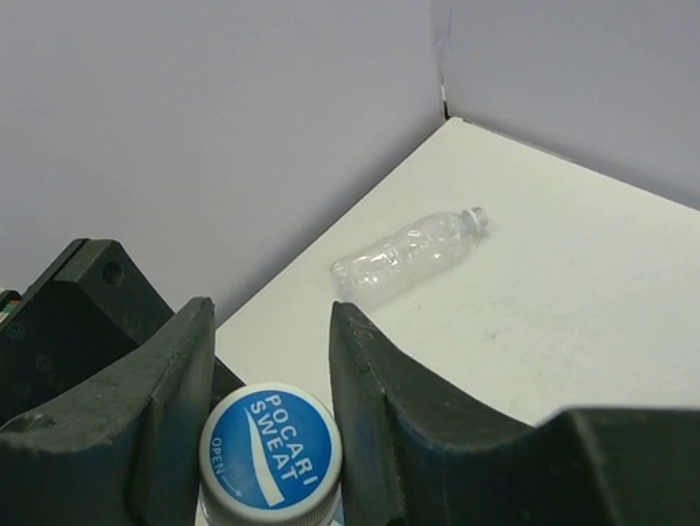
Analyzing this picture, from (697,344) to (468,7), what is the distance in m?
0.477

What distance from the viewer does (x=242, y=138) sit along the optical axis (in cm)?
69.3

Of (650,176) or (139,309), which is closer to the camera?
(139,309)

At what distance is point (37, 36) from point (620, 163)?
0.689 metres

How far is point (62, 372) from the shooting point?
0.589ft

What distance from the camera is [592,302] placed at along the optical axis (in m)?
0.710

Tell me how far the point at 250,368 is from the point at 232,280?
0.122 m

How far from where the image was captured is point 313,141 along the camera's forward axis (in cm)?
77.8

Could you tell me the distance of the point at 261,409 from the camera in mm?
121

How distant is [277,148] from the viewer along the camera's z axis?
2.426 ft

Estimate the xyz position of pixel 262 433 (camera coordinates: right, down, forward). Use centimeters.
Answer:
(-1.8, 3.4, 11.8)

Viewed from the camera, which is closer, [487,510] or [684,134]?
[487,510]

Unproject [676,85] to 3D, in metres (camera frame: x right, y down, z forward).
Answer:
(0.342, -0.189, 0.658)

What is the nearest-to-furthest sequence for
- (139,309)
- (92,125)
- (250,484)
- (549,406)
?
(250,484), (139,309), (92,125), (549,406)

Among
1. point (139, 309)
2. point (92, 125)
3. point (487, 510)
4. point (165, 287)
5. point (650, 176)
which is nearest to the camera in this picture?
point (487, 510)

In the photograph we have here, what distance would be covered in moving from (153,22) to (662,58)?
0.525 m

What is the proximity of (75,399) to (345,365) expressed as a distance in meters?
0.051

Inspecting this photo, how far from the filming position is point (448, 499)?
0.054m

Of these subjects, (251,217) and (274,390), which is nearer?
(274,390)

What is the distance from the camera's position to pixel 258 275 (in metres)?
0.824

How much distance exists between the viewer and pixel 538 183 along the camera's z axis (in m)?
0.839

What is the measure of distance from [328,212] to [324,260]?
76 mm

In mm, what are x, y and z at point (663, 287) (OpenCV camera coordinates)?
(347, 26, 703)
